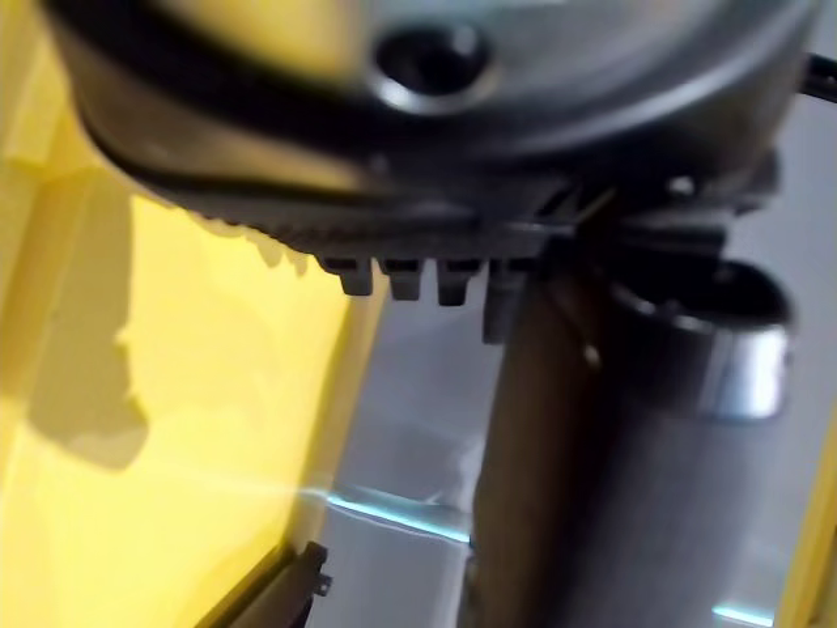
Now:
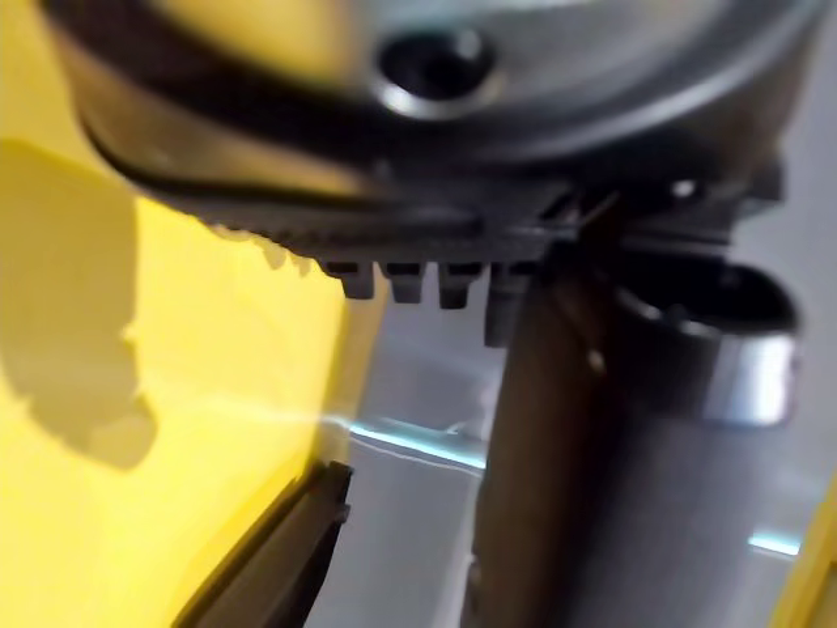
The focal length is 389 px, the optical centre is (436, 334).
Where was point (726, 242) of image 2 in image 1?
on the gripper
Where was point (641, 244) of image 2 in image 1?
on the gripper
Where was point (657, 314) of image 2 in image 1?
on the gripper
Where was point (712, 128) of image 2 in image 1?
on the gripper
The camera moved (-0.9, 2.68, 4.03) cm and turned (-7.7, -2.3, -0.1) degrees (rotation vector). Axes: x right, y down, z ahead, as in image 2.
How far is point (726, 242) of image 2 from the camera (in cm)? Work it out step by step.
Same point in image 1: it moves with the camera, so can't triangulate
Depth by eye ≈ 5.1 cm
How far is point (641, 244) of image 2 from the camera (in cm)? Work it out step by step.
Same point in image 1: it moves with the camera, so can't triangulate
Depth by eye ≈ 5.1 cm
